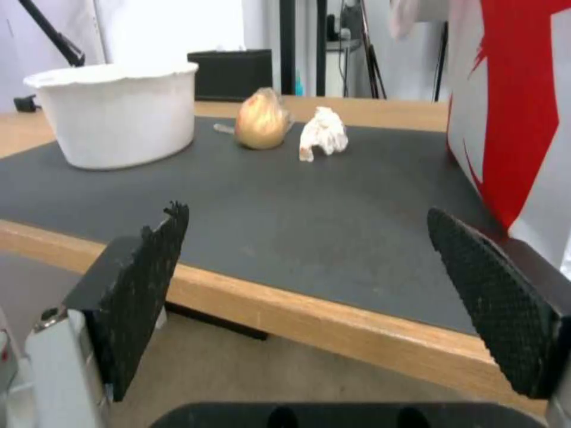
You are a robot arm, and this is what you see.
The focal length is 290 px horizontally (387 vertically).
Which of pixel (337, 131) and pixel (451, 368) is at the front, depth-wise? Should be pixel (451, 368).
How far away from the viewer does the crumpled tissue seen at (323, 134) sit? The crumpled tissue seen at (323, 134) sits about 0.428 m away.
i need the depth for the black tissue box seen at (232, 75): Close to 0.793 m.
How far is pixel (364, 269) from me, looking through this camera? Close to 0.244 m.
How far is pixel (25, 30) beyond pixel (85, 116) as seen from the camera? Depth difference is 0.674 m.
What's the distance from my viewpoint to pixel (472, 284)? Maybe 0.096 m.
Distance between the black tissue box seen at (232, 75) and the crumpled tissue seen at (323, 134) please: Straight line: 0.460 m.
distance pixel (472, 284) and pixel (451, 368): Straight line: 0.113 m.
